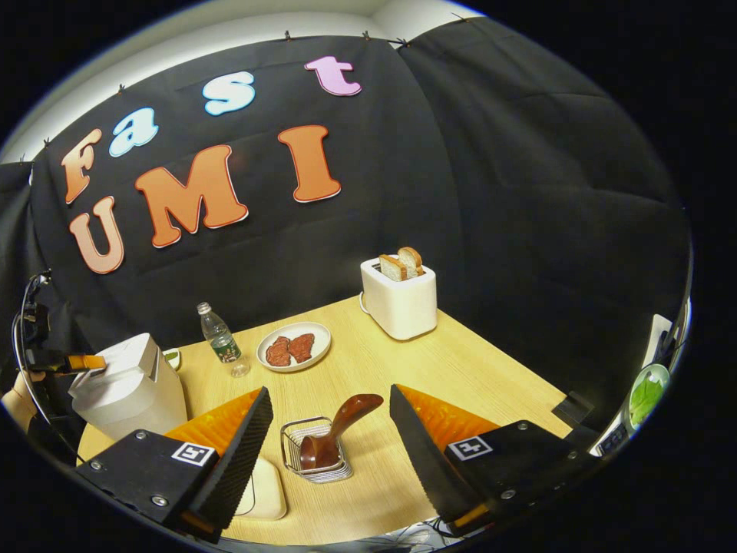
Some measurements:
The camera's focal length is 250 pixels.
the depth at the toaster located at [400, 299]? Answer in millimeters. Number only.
518

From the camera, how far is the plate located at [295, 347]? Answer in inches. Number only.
22.9

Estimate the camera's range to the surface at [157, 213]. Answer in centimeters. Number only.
56.3

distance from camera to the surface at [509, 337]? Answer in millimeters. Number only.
831

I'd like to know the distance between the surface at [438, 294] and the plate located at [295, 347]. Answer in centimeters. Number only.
67.5

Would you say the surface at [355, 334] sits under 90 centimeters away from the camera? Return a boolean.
True

